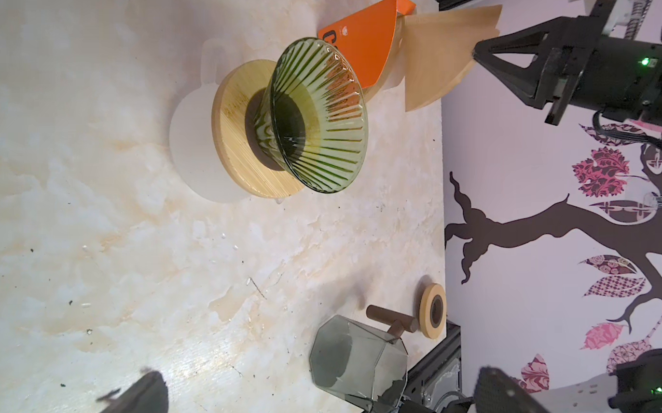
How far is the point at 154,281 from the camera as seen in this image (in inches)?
10.80

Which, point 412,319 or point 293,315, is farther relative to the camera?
point 412,319

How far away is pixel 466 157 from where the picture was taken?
773 mm

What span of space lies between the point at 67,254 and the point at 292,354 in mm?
259

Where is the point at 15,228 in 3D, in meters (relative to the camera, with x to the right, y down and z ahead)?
(-0.210, 0.014, 0.208)

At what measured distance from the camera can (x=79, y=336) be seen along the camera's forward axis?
9.21 inches

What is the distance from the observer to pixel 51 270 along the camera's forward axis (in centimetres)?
22.2

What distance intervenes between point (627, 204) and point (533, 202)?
0.143m

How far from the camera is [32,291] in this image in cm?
21.4

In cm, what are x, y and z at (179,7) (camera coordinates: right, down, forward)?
(-13.9, -17.0, 29.1)

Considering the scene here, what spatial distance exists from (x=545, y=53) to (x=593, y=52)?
0.113 feet

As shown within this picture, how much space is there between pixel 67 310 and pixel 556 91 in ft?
1.422

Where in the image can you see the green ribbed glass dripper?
[320,114]

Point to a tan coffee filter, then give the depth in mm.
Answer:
(438, 58), 373 mm

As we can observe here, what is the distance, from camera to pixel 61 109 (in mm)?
226

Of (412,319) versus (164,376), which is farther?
(412,319)

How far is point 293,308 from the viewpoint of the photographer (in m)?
0.396

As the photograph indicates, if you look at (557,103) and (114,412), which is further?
(557,103)

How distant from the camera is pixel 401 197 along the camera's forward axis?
59.6cm
